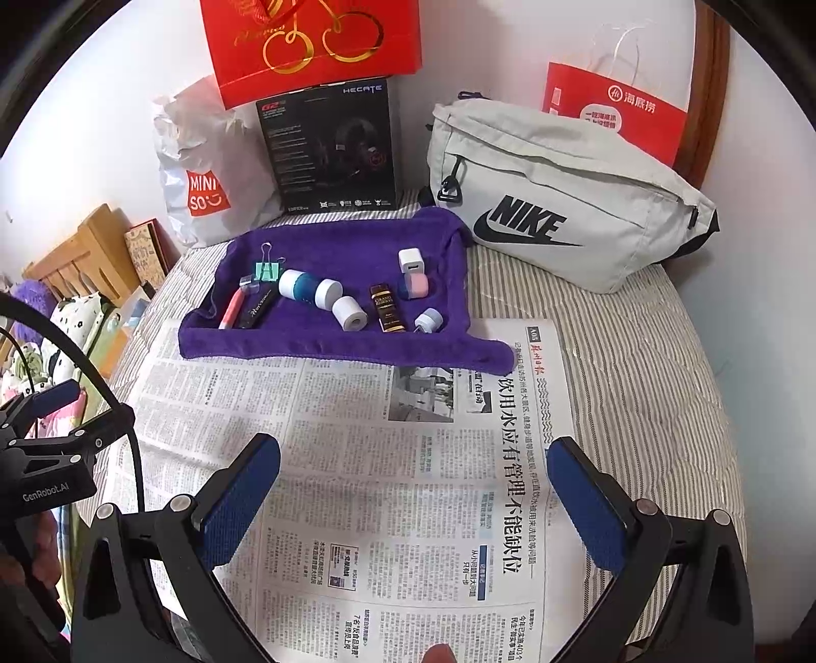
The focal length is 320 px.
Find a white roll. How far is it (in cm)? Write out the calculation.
Pixel: (330, 291)
Opposite edges: (323, 309), (333, 280)
Size in the image = √((333 - 323)² + (309 - 280)²) = 31 px
Actual size ≈ 3.5 cm
Distance = focal length × actual size / size in the image = 320 × 3.5 / 31 = 36.1 cm
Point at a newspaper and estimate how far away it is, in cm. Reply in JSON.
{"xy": [412, 523], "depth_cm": 22.6}
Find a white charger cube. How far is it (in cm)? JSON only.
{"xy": [412, 261], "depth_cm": 37.2}
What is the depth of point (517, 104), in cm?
39.4
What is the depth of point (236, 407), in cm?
29.8
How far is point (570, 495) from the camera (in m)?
0.087
